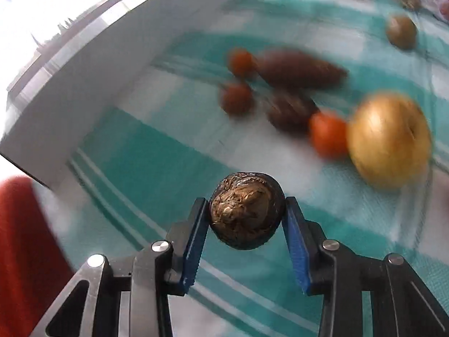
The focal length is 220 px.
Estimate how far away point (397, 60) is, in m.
0.212
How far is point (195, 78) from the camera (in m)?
0.245
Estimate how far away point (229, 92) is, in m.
0.189
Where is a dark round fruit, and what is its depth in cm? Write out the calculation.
Position in the image: (289, 111)
Opposite edges: (266, 109), (311, 116)
Apparent span = sqrt((311 - 266)**2 + (116 - 109)**2) = 46 px
Physical span ~ 3.6 cm
Distance = focal length * physical span / apparent span = 220 * 3.6 / 46 = 17.2 cm
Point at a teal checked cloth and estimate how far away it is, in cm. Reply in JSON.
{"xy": [154, 152], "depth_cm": 19.6}
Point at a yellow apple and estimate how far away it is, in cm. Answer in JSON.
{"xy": [389, 138], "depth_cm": 10.9}
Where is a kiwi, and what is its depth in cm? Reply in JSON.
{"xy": [401, 31], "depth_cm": 20.7}
